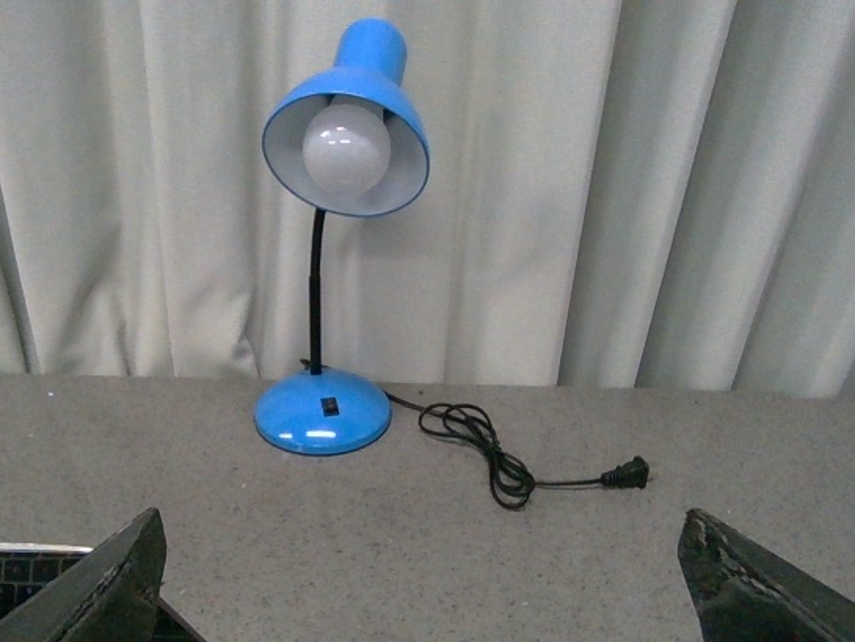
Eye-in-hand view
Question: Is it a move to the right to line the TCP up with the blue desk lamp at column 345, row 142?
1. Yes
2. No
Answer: 2. No

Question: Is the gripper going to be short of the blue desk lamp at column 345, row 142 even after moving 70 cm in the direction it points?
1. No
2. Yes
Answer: 1. No

